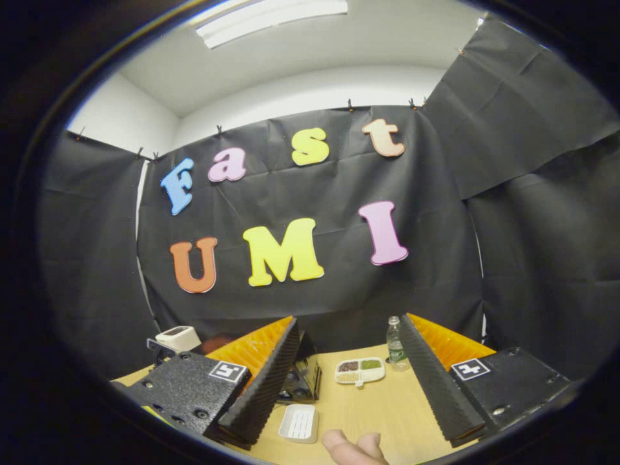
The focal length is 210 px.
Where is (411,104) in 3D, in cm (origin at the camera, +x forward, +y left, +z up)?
(99.4, -61.7, 96.6)

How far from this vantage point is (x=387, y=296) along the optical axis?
821 mm

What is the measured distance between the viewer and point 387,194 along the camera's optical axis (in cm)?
92.0

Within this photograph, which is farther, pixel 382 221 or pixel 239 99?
pixel 239 99

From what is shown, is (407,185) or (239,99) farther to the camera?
(239,99)

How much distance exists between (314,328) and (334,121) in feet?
4.14

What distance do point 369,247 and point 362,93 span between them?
1227 millimetres

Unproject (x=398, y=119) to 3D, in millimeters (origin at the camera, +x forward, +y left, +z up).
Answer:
(987, -501, 784)

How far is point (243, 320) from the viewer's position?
86.7 cm

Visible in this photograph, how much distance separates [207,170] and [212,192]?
16.3 cm

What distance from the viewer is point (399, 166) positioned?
3.063ft

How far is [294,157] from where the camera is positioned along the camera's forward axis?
1045mm

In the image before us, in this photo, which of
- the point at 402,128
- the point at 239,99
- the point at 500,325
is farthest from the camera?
the point at 239,99

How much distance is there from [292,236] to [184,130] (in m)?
1.44

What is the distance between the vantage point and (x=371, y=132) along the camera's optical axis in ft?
3.28

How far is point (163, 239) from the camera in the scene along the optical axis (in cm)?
92.5

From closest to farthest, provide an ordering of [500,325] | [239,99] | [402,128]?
[500,325] < [402,128] < [239,99]

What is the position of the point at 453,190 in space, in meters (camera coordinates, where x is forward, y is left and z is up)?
(0.844, -0.715, 0.249)

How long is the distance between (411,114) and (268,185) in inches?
39.07

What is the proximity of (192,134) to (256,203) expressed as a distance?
0.99m

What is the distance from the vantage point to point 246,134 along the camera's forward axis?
1098mm

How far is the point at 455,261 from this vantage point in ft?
2.55

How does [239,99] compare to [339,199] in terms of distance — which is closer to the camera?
[339,199]
